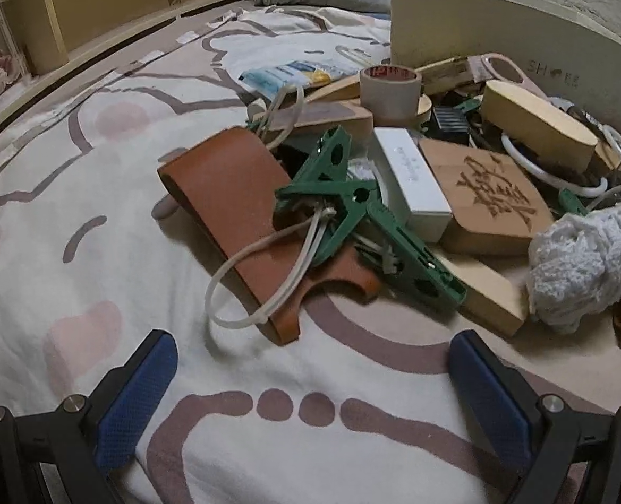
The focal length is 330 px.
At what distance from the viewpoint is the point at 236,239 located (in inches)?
4.93

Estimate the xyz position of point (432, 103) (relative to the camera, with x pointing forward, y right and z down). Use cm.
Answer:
(24.6, 10.5, -12.7)

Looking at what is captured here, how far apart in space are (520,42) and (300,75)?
0.733 feet

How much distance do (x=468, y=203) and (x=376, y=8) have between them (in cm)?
78.1

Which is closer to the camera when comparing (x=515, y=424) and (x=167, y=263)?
(x=515, y=424)

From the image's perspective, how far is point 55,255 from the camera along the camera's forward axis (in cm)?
12.6

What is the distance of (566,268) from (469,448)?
0.227 feet

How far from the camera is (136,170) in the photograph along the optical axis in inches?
7.18

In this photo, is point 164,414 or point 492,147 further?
point 492,147

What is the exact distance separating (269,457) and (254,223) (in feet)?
0.285

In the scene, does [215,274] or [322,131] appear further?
[322,131]

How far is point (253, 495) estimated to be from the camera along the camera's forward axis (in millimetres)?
70

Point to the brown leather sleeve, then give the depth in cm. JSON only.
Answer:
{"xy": [238, 217], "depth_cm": 12.9}

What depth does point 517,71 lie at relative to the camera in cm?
19.9

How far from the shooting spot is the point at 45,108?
249 mm

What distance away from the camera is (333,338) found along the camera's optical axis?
4.41 inches

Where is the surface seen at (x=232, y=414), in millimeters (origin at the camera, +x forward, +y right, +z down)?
(89, -24, 50)

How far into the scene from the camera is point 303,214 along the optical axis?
5.11 inches
